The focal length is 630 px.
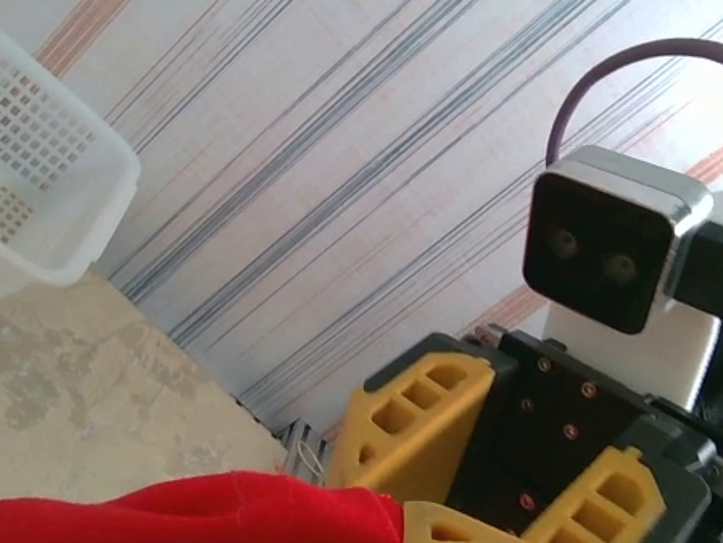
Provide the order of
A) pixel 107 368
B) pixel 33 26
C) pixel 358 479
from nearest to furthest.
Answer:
1. pixel 358 479
2. pixel 107 368
3. pixel 33 26

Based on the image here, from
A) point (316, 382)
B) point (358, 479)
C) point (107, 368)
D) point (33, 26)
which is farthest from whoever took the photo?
point (316, 382)

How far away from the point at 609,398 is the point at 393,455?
0.227 feet

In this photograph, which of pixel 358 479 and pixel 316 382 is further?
pixel 316 382

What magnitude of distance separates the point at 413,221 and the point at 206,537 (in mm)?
632

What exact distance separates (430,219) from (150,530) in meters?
0.63

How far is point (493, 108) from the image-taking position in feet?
2.14

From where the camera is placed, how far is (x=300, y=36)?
0.64 m

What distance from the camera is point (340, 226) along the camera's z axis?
0.71 metres

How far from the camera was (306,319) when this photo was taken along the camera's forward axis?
2.455 feet

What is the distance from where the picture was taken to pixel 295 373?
2.539 ft

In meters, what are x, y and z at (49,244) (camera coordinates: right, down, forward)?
(-0.263, -0.023, 0.542)

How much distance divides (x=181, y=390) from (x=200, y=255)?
162 millimetres

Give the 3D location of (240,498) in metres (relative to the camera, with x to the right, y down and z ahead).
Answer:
(-0.016, 0.030, 0.082)

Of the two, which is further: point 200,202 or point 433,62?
point 200,202

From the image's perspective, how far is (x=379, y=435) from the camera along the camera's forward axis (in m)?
0.16

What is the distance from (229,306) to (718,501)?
0.63 meters

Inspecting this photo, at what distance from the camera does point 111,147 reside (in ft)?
2.11

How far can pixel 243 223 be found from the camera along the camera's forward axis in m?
0.71

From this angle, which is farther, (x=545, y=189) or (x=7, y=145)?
(x=7, y=145)

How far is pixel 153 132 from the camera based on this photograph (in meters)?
0.69

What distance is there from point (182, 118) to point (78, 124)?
0.10 m

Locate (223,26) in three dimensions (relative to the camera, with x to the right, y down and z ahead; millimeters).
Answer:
(-138, -244, 645)
